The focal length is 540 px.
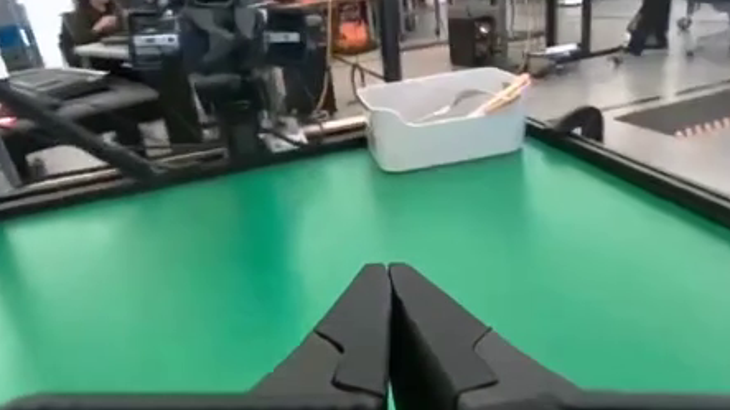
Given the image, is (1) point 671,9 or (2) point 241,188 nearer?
(2) point 241,188

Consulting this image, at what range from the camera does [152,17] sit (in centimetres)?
52.3

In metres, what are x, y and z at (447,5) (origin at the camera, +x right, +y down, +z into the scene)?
(0.705, -1.718, 4.628)

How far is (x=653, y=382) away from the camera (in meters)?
0.306

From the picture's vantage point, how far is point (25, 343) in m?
0.413

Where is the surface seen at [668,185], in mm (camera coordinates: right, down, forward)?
(282, -18, 512)

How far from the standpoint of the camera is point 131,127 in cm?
108.8

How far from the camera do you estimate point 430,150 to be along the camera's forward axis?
0.650m

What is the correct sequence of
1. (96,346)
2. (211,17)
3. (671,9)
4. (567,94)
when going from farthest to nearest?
(671,9), (567,94), (211,17), (96,346)

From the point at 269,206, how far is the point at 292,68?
0.158 m

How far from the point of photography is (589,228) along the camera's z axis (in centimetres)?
48.0

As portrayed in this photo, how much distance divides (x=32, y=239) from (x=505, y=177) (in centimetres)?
55.7

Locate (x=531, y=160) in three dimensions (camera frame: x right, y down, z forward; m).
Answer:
(0.196, -0.053, 0.644)

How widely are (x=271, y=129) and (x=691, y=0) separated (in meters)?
5.314

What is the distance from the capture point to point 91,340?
16.01 inches

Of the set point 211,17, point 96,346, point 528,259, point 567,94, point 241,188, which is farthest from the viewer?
point 567,94

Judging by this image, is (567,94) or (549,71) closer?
(567,94)

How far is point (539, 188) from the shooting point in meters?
0.571

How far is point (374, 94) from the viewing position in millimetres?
735

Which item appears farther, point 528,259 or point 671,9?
point 671,9

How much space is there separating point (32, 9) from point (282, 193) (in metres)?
3.862

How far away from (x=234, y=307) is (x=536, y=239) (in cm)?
26.2

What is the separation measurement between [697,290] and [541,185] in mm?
216
